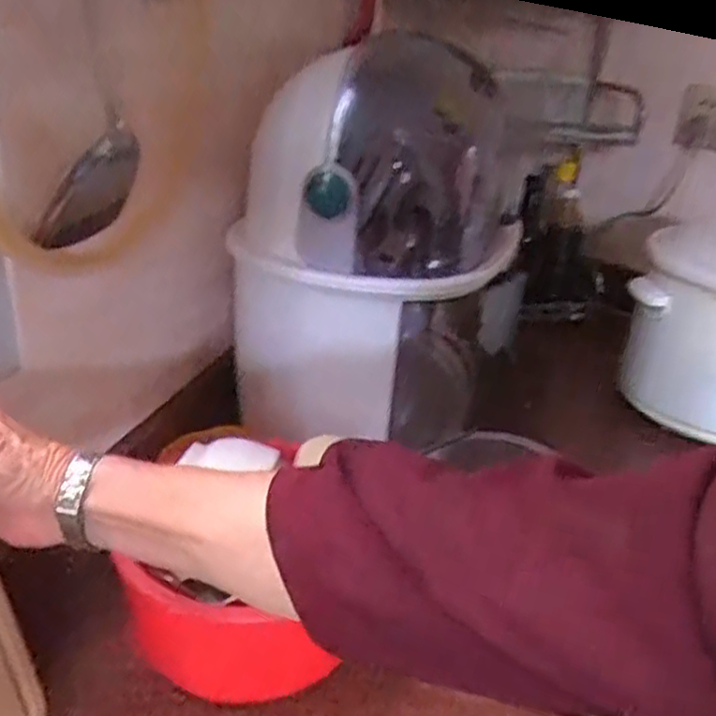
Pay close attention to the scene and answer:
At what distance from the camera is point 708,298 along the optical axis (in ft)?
2.582

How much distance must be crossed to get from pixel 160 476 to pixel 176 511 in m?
0.025

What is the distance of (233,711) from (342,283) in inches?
13.39

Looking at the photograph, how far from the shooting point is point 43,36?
20.05 inches

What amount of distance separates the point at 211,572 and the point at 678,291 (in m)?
0.652

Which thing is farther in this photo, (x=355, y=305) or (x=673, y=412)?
(x=673, y=412)

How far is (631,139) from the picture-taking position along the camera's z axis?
1033 mm

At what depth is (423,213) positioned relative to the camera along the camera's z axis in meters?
0.664

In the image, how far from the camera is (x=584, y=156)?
105.4 centimetres

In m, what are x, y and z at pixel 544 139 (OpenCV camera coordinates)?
(0.266, -0.311, 1.006)

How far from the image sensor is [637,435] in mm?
909

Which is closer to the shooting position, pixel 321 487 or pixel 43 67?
pixel 321 487

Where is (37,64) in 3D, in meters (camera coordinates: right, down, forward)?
(-0.237, -0.216, 0.522)

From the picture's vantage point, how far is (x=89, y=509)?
1.217ft

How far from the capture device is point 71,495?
37.2cm

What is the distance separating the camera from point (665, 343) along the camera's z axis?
824mm

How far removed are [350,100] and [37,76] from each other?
0.247 meters

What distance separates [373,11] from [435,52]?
21.2 cm

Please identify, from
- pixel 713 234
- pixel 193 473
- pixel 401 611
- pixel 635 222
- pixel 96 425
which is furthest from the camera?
pixel 635 222

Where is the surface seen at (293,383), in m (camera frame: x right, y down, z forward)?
(-0.063, 0.025, 0.698)

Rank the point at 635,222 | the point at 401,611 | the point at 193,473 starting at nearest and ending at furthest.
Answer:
1. the point at 401,611
2. the point at 193,473
3. the point at 635,222

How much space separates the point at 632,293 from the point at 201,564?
2.183 ft
